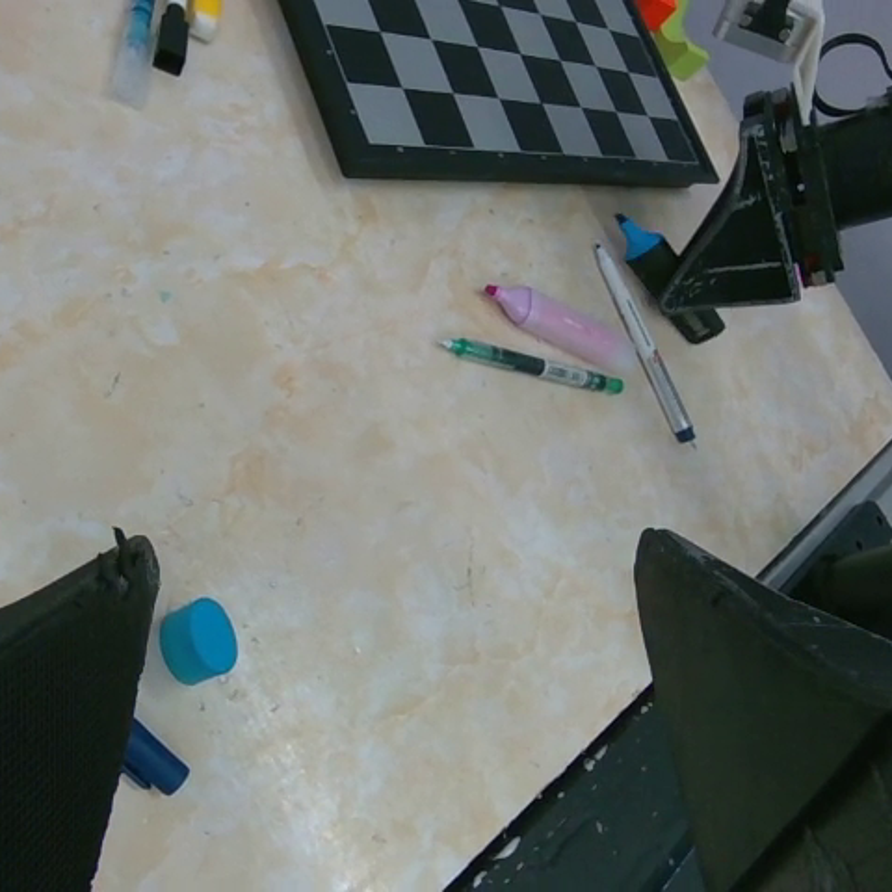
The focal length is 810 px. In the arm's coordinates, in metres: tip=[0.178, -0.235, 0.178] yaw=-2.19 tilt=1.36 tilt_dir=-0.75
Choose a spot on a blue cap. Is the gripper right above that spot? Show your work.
Blue cap: at (194, 630)
Spot straight below the gripper: (171, 674)
Gap right in the image ≈ 0.002 m
Gap up in the image ≈ 0.013 m
Image right, in the arm's axes = (cos(yaw), sin(yaw)) = (cos(-2.19), sin(-2.19)) = (-0.580, -0.814)
Image up, in the arm's axes = (-sin(yaw), cos(yaw)) = (0.814, -0.580)
Move = gap right × image right + gap up × image up = 0.002 × (-0.580, -0.814) + 0.013 × (0.814, -0.580) = (0.009, -0.009) m
Goal = tip + move = (0.178, -0.235) + (0.009, -0.009) = (0.187, -0.244) m
Distance to move = √(0.009² + (-0.009)²) = 0.013 m
Lined up (within 0.02 m)? 0.013 < 0.02, so yes
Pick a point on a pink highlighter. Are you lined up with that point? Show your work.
Pink highlighter: at (599, 342)
Spot straight below the gripper: (171, 674)
Gap right in the image ≈ 0.215 m
Gap up in the image ≈ 0.201 m
Image right, in the arm's axes = (cos(yaw), sin(yaw)) = (cos(-2.19), sin(-2.19)) = (-0.580, -0.814)
Image up, in the arm's axes = (-sin(yaw), cos(yaw)) = (0.814, -0.580)
Move = gap right × image right + gap up × image up = 0.215 × (-0.580, -0.814) + 0.201 × (0.814, -0.580) = (0.039, -0.292) m
Goal = tip + move = (0.178, -0.235) + (0.039, -0.292) = (0.217, -0.527) m
Distance to move = √(0.039² + (-0.292)²) = 0.295 m
Lined up (within 0.02 m)? 0.295 ≥ 0.02, so no
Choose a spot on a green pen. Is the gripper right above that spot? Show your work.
Green pen: at (467, 348)
Spot straight below the gripper: (171, 674)
Gap right in the image ≈ 0.129 m
Gap up in the image ≈ 0.173 m
Image right, in the arm's axes = (cos(yaw), sin(yaw)) = (cos(-2.19), sin(-2.19)) = (-0.580, -0.814)
Image up, in the arm's axes = (-sin(yaw), cos(yaw)) = (0.814, -0.580)
Move = gap right × image right + gap up × image up = 0.129 × (-0.580, -0.814) + 0.173 × (0.814, -0.580) = (0.066, -0.205) m
Goal = tip + move = (0.178, -0.235) + (0.066, -0.205) = (0.244, -0.440) m
Distance to move = √(0.066² + (-0.205)²) = 0.215 m
Lined up (within 0.02 m)? 0.215 ≥ 0.02, so no
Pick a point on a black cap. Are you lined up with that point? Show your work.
Black cap: at (177, 47)
Spot straight below the gripper: (171, 674)
Gap right in the image ≈ -0.034 m
Gap up in the image ≈ 0.277 m
Image right, in the arm's axes = (cos(yaw), sin(yaw)) = (cos(-2.19), sin(-2.19)) = (-0.580, -0.814)
Image up, in the arm's axes = (-sin(yaw), cos(yaw)) = (0.814, -0.580)
Move = gap right × image right + gap up × image up = -0.034 × (-0.580, -0.814) + 0.277 × (0.814, -0.580) = (0.245, -0.133) m
Goal = tip + move = (0.178, -0.235) + (0.245, -0.133) = (0.423, -0.368) m
Distance to move = √(0.245² + (-0.133)²) = 0.279 m
Lined up (within 0.02 m)? 0.279 ≥ 0.02, so no
